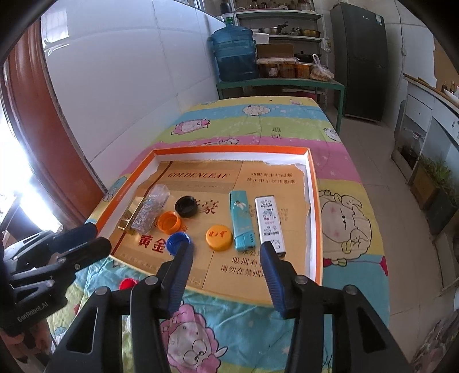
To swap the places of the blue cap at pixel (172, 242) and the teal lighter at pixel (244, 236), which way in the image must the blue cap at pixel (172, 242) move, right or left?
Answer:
right
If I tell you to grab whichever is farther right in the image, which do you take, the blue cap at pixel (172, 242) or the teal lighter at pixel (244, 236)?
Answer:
the teal lighter
